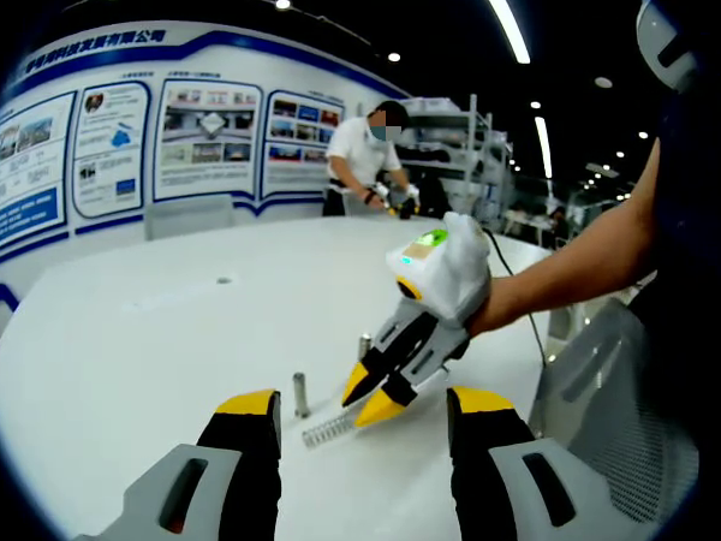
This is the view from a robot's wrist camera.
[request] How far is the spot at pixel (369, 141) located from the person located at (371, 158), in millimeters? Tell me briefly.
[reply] distance from the spot at pixel (369, 141) to the person located at (371, 158) is roughly 112 mm
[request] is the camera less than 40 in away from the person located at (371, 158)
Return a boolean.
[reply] false
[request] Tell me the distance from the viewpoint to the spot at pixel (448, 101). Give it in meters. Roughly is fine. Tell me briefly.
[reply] The spot at pixel (448, 101) has a depth from the camera of 2.03 m.
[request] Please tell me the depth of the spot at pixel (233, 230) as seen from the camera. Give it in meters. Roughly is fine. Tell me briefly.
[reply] The spot at pixel (233, 230) appears at a camera distance of 0.99 m.
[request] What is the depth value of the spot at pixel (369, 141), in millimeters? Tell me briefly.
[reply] From the viewpoint of this photo, the spot at pixel (369, 141) is 1455 mm away.
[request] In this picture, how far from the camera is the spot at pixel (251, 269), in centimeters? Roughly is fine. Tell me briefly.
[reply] Measured from the camera, the spot at pixel (251, 269) is 60 cm away.
